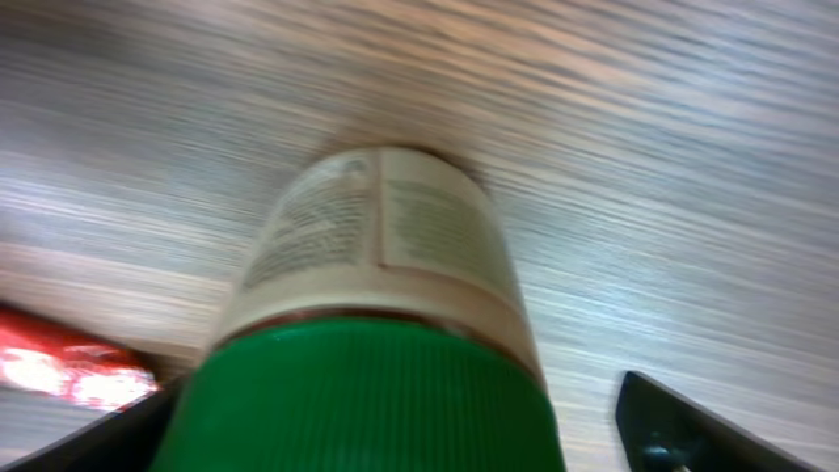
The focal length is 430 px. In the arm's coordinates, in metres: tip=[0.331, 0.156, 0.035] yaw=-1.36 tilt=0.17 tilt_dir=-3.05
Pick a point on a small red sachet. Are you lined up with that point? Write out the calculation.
Small red sachet: at (59, 362)
Where the gripper would land: (419, 260)
Offset right in the picture: about -0.127 m
Offset up in the picture: about -0.040 m
Picture right, in the arm's axes = (cos(yaw), sin(yaw)) = (cos(-1.36), sin(-1.36)) = (0.209, -0.978)
Picture up, in the arm's axes = (-sin(yaw), cos(yaw)) = (0.978, 0.209)
Move = offset right * picture right + offset up * picture up = -0.127 * (0.209, -0.978) + (-0.040) * (0.978, 0.209) = (-0.066, 0.116) m
New position = tip + move = (0.331, 0.156) + (-0.066, 0.116) = (0.265, 0.272) m
Length of the move = sqrt((-0.066)^2 + 0.116^2) = 0.133 m
Lined up (within 0.02 m)? 0.133 >= 0.02, so no
